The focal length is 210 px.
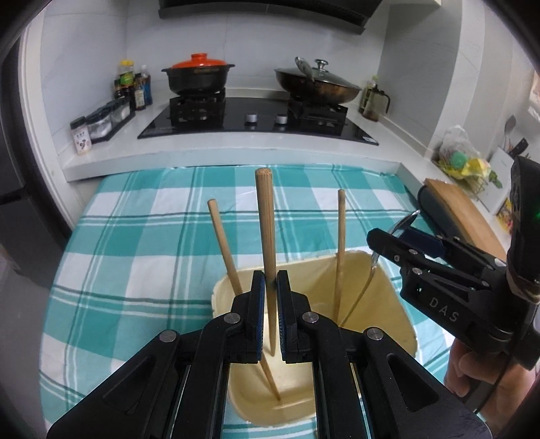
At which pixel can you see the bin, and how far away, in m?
(386, 282), 0.171 m

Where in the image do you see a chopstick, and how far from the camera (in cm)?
(267,220), 10.0 cm

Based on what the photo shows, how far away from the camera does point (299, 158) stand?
496 millimetres

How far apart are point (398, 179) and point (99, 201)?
2.698 ft

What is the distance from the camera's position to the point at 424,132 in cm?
60.2

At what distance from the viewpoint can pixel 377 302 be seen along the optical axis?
0.574ft

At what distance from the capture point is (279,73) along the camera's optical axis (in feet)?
1.850

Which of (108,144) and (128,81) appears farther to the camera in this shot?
(128,81)

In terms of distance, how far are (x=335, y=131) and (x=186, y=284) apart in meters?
0.603

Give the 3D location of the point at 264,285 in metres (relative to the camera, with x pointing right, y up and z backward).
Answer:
(-0.002, -0.034, -0.112)

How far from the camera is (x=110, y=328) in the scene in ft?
0.666

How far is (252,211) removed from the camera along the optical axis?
391mm

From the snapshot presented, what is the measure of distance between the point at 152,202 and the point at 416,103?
1000 millimetres

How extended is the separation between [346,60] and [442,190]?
0.791 metres

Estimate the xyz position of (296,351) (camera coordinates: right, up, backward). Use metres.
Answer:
(0.010, -0.045, -0.064)

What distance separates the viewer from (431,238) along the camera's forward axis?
0.468 ft

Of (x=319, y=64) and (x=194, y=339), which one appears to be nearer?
(x=194, y=339)

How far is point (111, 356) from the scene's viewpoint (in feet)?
0.579

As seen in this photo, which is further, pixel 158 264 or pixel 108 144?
pixel 108 144
